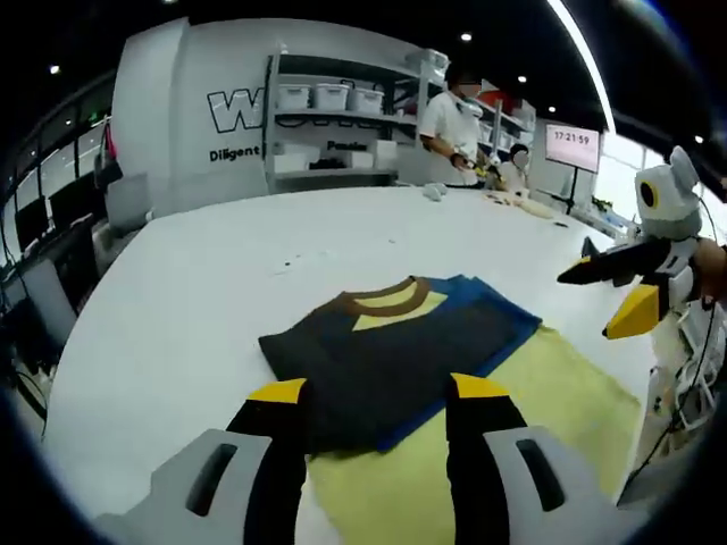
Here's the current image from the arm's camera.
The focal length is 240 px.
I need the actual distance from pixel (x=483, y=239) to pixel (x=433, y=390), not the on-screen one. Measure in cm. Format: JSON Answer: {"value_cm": 50.5}
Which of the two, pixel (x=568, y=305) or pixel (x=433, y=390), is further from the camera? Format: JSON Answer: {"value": "pixel (x=568, y=305)"}
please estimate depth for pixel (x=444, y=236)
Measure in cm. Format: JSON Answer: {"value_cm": 58.3}
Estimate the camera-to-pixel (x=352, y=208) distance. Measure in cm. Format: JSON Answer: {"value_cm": 73.9}
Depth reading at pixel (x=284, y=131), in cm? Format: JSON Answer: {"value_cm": 212.9}
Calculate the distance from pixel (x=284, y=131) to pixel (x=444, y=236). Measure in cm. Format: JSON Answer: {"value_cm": 235.5}
